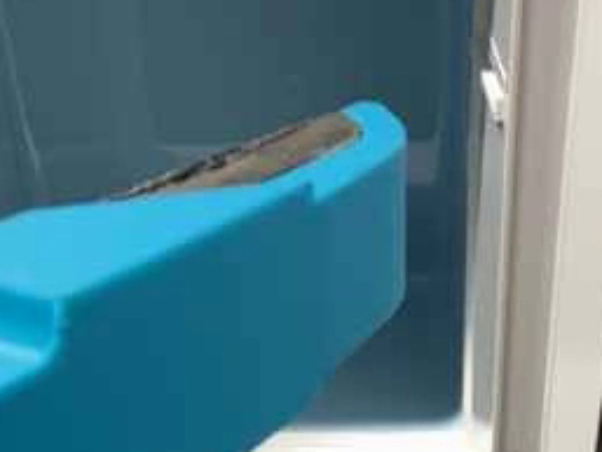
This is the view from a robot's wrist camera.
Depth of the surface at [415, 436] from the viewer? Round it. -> I'd estimate 40 cm.
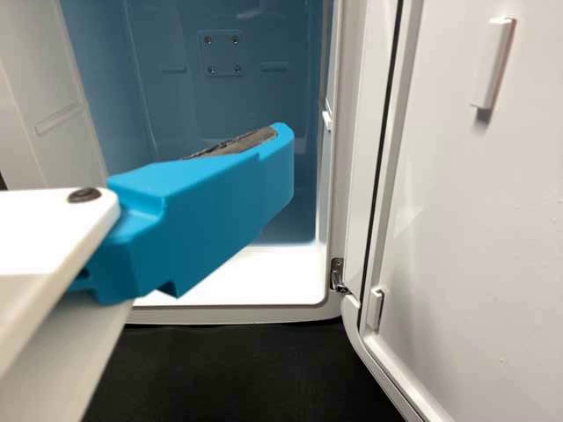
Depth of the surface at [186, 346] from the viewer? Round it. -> I'd estimate 34 cm.
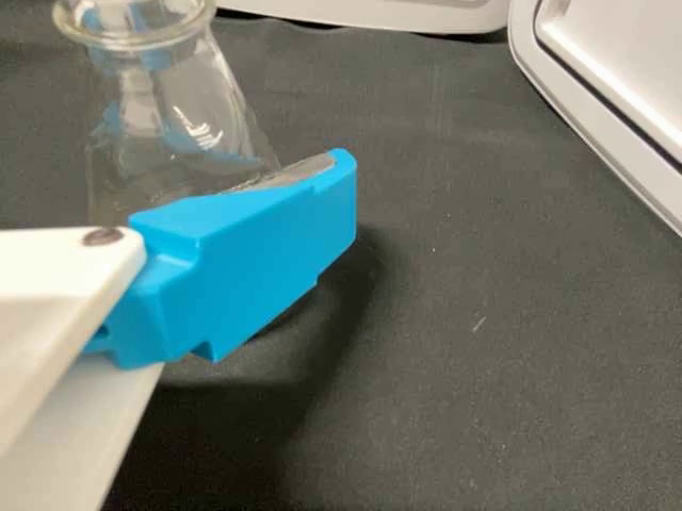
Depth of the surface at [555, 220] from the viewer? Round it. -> I'd estimate 22 cm.
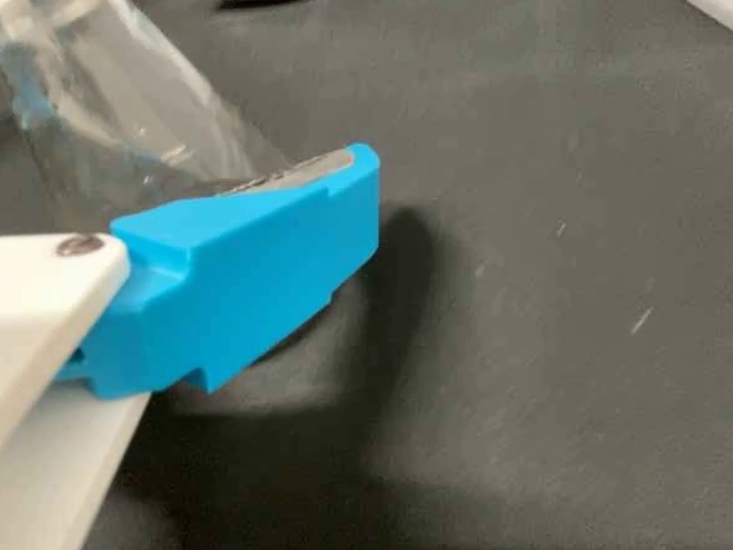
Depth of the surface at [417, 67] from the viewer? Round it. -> I'd estimate 25 cm.
